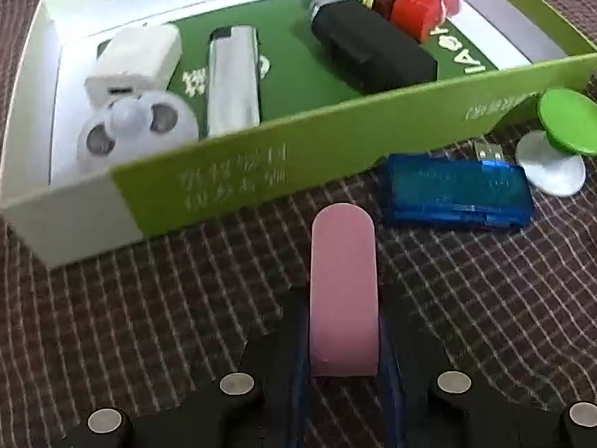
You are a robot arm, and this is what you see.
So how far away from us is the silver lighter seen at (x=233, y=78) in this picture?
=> It's 165 mm away.
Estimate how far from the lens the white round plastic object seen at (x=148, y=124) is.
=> Estimated at 135 mm.
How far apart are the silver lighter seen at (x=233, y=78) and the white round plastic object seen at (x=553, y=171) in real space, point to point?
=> Roughly 135 mm in a straight line.
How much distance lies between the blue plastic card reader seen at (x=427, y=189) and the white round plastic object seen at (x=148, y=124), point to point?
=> Somewhere around 97 mm.
